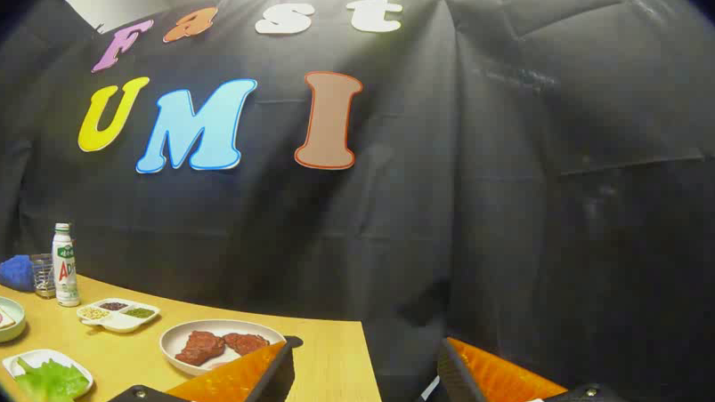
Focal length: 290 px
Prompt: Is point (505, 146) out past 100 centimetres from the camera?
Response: no

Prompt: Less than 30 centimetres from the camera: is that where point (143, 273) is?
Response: no

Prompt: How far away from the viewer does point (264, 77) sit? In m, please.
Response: 0.682 metres

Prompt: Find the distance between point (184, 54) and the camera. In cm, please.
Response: 68.7 centimetres

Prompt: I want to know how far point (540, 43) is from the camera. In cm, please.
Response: 52.0 centimetres

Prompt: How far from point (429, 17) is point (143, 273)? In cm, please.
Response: 104.8 centimetres

